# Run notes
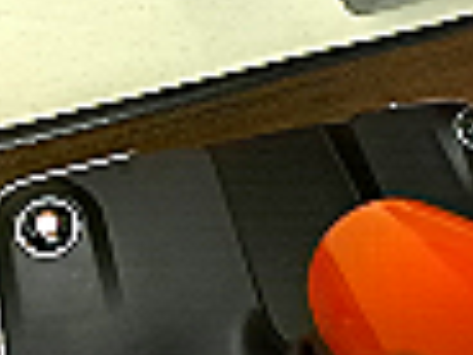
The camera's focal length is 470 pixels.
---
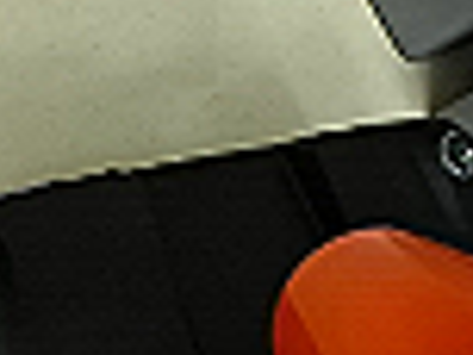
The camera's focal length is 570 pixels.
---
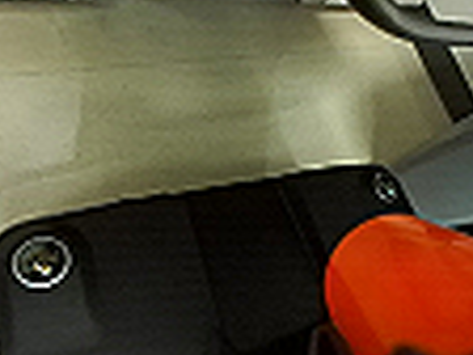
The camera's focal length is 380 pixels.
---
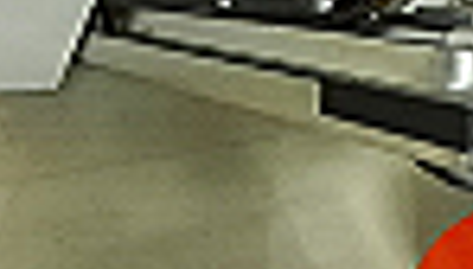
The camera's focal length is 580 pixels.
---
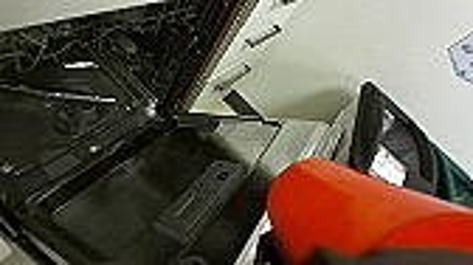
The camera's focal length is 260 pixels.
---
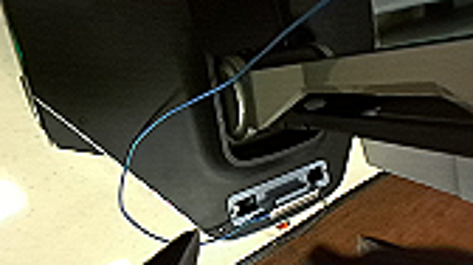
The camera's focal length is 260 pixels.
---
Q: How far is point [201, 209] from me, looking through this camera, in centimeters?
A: 41.1 centimetres.
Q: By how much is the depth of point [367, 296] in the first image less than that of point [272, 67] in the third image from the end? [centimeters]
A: 42.2 centimetres.
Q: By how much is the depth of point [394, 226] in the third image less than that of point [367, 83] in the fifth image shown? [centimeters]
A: 81.7 centimetres.
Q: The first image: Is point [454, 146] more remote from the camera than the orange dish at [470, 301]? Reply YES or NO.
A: YES.
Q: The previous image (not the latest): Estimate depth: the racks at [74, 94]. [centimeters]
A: 86.5 centimetres.
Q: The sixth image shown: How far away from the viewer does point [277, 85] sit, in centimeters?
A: 29.7 centimetres.
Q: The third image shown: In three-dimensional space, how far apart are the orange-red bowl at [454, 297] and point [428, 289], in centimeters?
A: 1.0 centimetres.
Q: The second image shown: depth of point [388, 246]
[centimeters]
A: 17.7 centimetres.
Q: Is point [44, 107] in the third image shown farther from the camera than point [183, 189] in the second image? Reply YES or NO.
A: YES.
